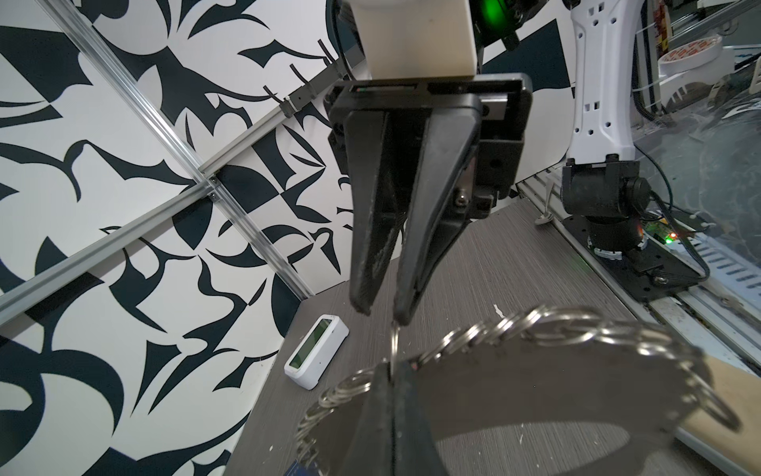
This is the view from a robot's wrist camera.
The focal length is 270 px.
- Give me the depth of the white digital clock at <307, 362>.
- Approximately 52.0 cm
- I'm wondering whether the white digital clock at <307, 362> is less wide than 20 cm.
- Yes
